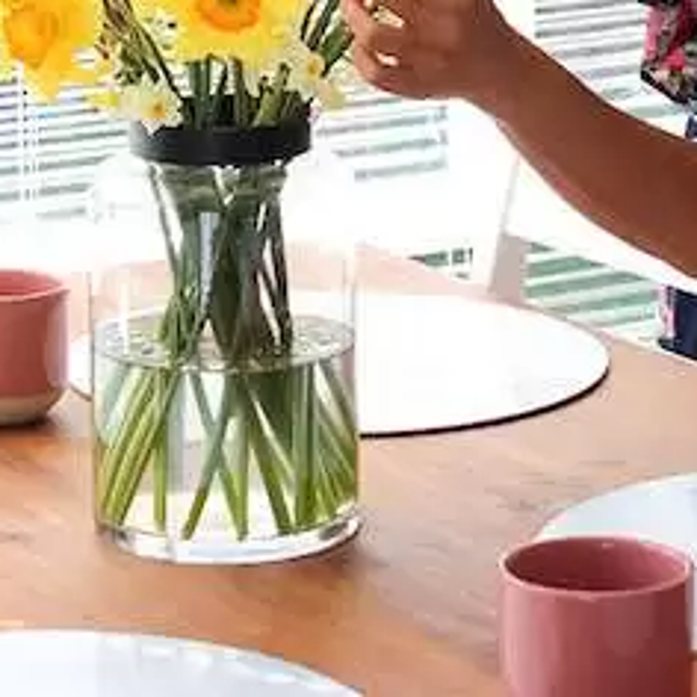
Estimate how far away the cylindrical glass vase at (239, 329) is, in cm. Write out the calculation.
Endpoints: (217, 164), (222, 563)
Real size: about 21.1 cm
Size in the image = sqrt((222 - 217)^2 + (563 - 164)^2) = 399 px
Focal length: about 4200 px
Depth = focal length * real size / size in the image = 4200 * 21.1 / 399 = 222.1 cm
